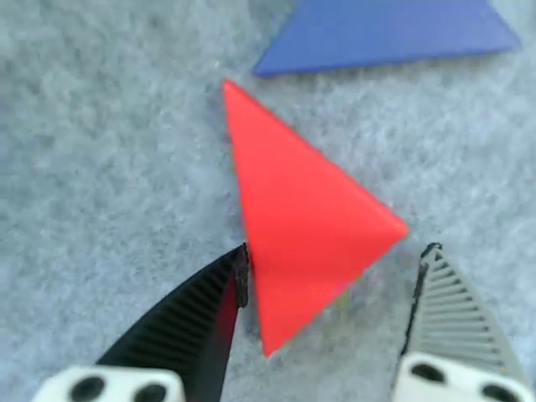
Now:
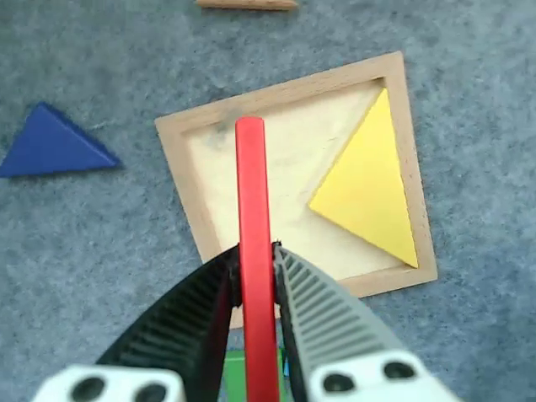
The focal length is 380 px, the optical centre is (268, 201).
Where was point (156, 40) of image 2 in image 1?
out of view
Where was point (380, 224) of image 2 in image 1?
out of view
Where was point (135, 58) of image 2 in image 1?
out of view
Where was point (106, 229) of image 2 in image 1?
[426, 180]
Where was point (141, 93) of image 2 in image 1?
out of view
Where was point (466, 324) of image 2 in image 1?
out of view
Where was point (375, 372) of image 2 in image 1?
on the gripper
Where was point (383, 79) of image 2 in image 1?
out of view
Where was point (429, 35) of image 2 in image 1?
out of view
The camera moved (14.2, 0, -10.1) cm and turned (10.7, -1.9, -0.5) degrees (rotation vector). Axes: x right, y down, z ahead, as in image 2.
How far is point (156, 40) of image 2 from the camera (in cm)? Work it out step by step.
Match in image 1: out of view, so can't triangulate
Depth by eye ≈ 18.8 cm
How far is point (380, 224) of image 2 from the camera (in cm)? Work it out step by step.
Match in image 1: out of view, so can't triangulate
Depth by eye ≈ 19.7 cm
